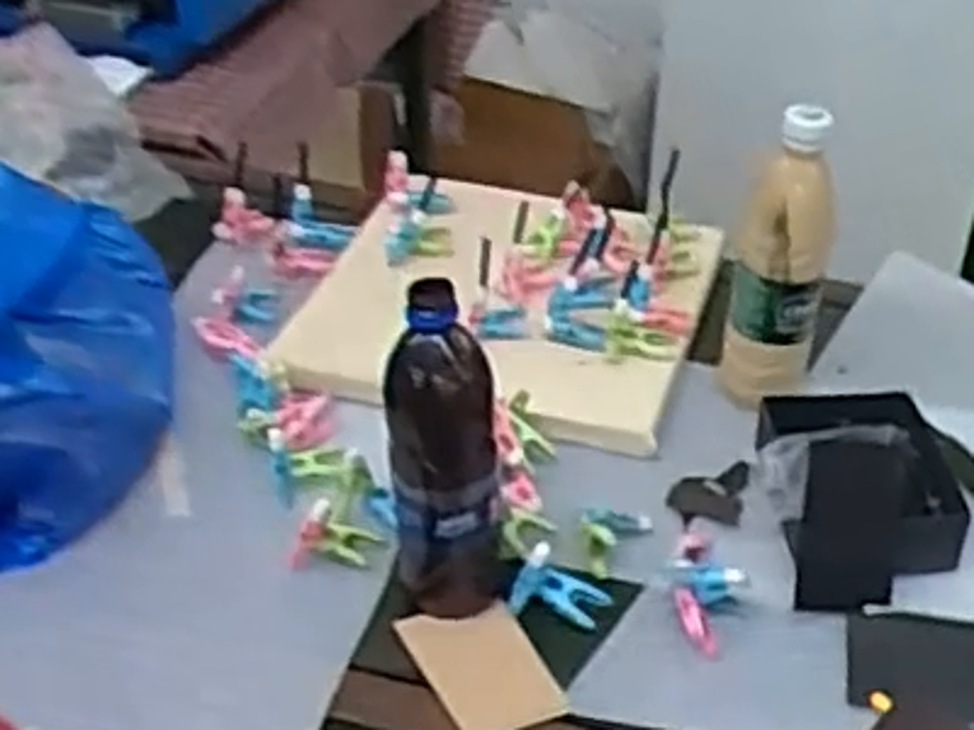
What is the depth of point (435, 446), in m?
0.78
